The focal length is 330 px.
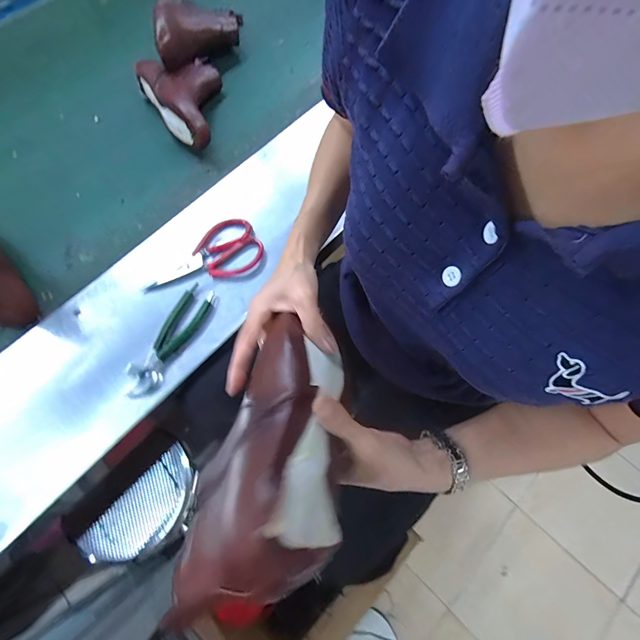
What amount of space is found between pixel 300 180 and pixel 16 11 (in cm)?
80.0

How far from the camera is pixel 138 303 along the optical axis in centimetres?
53.0

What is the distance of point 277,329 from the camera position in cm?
32.4

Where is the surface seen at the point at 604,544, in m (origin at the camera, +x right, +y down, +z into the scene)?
(0.944, 0.745, 1.087)

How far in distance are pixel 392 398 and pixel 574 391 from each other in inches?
18.30

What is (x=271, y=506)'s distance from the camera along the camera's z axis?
188 mm

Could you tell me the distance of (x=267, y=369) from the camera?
0.299 metres

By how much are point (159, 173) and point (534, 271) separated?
0.688m

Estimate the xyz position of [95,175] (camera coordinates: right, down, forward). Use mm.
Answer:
(-440, -283, 642)

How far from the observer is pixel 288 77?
0.723m

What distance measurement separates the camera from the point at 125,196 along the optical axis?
2.040 feet

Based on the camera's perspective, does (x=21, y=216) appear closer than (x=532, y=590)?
Yes

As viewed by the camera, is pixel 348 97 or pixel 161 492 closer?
pixel 348 97

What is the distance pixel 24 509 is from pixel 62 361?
19.7 cm

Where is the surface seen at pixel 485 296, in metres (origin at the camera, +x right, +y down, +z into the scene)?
(0.103, -0.014, 0.203)

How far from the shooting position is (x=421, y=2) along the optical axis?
0.162 meters

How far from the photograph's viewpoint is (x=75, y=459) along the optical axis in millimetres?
454

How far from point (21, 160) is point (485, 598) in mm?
1671

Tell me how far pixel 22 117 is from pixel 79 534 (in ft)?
2.877

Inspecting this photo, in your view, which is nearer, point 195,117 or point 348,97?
point 348,97

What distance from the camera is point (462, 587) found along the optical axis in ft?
3.411

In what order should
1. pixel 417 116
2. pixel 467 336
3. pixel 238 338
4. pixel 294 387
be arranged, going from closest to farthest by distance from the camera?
pixel 417 116 < pixel 467 336 < pixel 294 387 < pixel 238 338

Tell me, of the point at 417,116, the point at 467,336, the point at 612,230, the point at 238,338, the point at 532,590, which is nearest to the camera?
the point at 612,230
